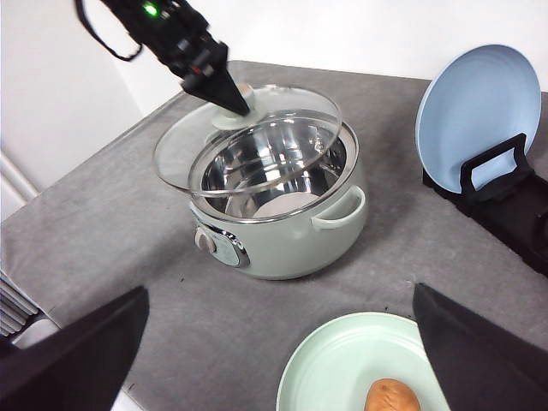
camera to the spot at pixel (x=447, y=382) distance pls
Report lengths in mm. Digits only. 104
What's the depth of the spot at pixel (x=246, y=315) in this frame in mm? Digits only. 514
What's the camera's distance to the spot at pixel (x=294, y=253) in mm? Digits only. 472
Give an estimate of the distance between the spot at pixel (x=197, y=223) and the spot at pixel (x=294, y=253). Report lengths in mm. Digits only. 134
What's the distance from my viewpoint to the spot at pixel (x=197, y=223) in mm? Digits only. 505
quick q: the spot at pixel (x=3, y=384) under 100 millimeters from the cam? Yes.
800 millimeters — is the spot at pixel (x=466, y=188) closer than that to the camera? Yes.
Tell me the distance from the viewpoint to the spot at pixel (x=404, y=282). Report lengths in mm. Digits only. 496
